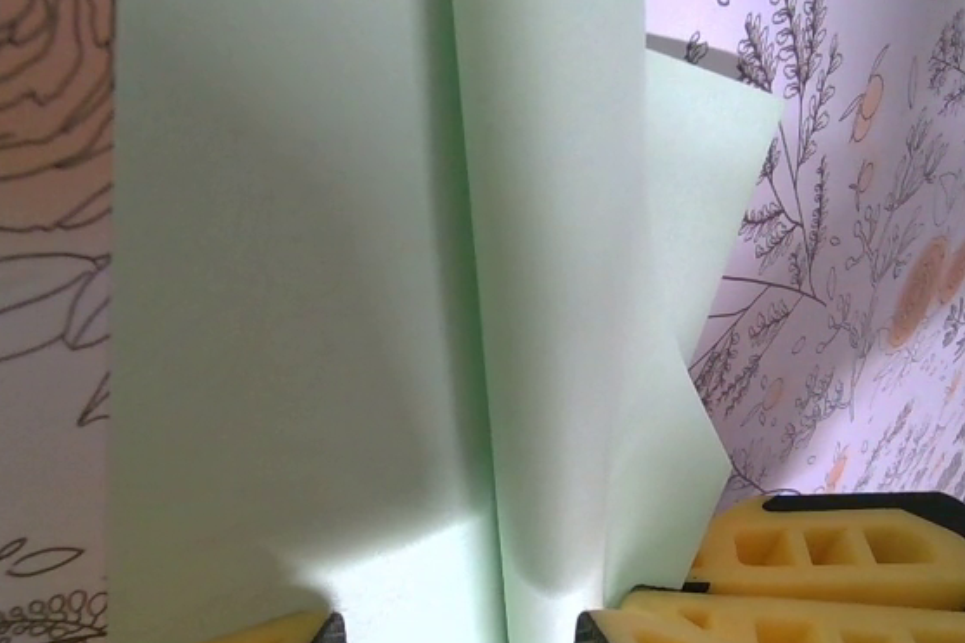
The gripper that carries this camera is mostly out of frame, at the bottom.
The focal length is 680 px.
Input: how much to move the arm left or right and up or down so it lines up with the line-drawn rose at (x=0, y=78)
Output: left: 3.4cm, then up: 7.1cm
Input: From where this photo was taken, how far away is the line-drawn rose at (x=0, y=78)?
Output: roughly 4.8cm
